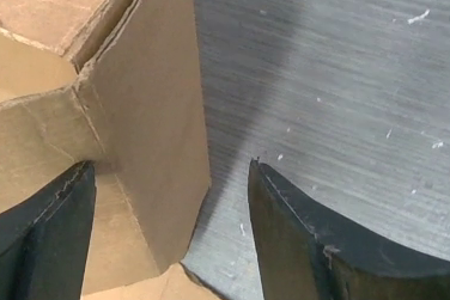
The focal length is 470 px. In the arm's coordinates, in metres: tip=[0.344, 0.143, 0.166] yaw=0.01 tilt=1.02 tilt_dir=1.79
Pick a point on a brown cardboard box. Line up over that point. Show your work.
Brown cardboard box: at (46, 6)
Going straight down, the gripper lands at: (250, 167)
Offset right in the picture ≈ -0.020 m
Offset up in the picture ≈ 0.043 m
Picture right, in the arm's axes = (cos(yaw), sin(yaw)) = (cos(0.01), sin(0.01)) = (1.000, 0.010)
Picture up, in the arm's axes = (-sin(yaw), cos(yaw)) = (-0.010, 1.000)
Move = offset right × picture right + offset up × picture up = -0.020 × (1.000, 0.010) + 0.043 × (-0.010, 1.000) = (-0.020, 0.043) m
Target = tip + move = (0.344, 0.143) + (-0.020, 0.043) = (0.324, 0.186) m
Length of the move = √((-0.020)² + 0.043²) = 0.047 m
Lined up before moving (within 0.02 m)? 0.047 ≥ 0.02, so no
